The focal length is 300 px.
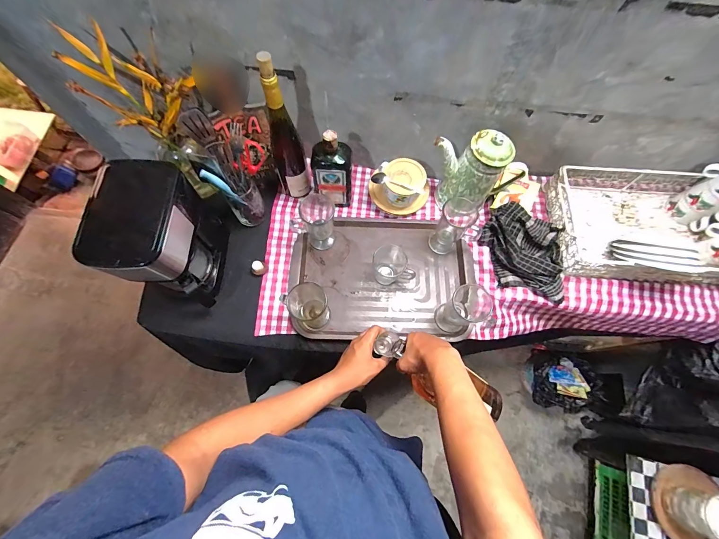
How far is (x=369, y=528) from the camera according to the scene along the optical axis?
0.252 metres

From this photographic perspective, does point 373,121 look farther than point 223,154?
Yes

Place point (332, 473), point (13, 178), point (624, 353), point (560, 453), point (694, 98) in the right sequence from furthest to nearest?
point (13, 178) > point (560, 453) > point (624, 353) > point (694, 98) > point (332, 473)

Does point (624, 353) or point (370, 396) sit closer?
point (624, 353)

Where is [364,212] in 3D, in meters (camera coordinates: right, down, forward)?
(0.013, -0.152, 0.814)

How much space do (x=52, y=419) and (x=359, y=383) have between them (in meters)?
1.519

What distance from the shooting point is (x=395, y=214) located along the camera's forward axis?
2.597ft

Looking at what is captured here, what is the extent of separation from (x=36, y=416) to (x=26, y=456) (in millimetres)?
144

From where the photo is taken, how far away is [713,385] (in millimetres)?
778

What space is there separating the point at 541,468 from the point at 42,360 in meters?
2.223

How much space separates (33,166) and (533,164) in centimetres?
271.5

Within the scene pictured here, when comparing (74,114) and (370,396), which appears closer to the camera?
(74,114)

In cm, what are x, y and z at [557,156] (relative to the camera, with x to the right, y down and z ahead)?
(49.8, -28.4, 76.5)

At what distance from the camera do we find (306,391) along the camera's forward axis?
0.463 metres

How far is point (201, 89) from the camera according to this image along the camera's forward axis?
25.85 inches

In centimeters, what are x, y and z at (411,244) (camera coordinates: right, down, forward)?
(13.4, -6.5, 78.8)

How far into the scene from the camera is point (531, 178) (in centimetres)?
81.0

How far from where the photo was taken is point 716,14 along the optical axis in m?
0.463

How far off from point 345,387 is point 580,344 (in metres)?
1.065

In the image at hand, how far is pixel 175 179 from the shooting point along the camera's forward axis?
528mm

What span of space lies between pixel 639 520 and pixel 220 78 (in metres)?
1.602

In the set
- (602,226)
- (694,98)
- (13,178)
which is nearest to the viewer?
(694,98)

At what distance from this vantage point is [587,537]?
3.931ft
